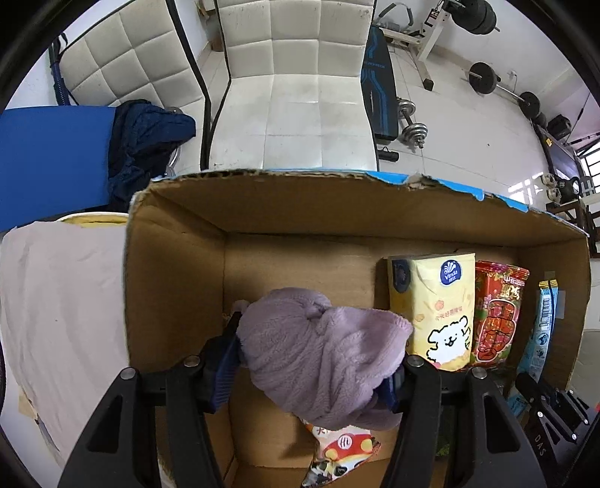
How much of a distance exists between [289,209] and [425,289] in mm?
99

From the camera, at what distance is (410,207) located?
0.09m

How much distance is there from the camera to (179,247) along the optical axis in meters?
0.10

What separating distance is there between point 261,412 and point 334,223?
0.547 ft

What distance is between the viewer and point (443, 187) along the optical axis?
0.212 feet

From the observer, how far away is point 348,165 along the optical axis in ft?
1.66

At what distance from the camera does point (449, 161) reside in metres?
0.95

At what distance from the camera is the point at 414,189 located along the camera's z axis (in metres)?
0.07

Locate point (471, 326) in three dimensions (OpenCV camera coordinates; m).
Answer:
(0.130, 0.055, 0.133)

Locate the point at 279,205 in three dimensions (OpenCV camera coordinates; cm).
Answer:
(-0.9, -2.1, 10.0)

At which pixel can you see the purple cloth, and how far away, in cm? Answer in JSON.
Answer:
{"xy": [319, 349], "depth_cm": 7.6}

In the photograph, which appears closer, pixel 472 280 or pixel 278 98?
pixel 472 280

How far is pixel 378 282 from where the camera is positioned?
0.17m

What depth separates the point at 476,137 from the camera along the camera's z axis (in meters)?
0.99

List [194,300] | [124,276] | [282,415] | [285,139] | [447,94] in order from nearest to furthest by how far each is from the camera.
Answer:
[124,276], [194,300], [282,415], [285,139], [447,94]

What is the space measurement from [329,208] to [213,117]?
0.64 m

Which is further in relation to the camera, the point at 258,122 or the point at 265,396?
the point at 258,122

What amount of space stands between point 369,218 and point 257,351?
0.276 ft
